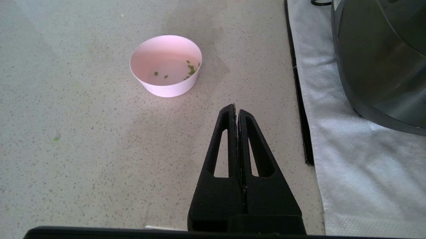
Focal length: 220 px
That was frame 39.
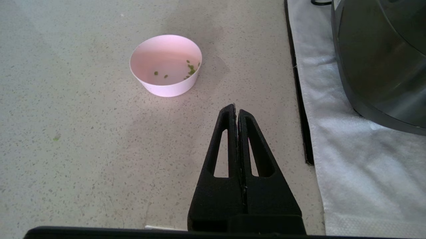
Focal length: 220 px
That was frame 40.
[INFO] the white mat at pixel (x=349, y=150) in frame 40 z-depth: 31.8 centimeters
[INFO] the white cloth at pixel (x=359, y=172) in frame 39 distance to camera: 30.0 centimeters
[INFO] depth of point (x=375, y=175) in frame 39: 29.8 centimeters
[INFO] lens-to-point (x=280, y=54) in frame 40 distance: 42.0 centimeters
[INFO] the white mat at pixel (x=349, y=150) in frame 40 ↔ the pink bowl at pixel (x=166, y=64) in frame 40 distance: 33.7 centimeters
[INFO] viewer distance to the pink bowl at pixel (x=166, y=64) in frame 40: 40.6 centimeters
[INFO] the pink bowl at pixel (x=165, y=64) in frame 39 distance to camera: 40.6 centimeters
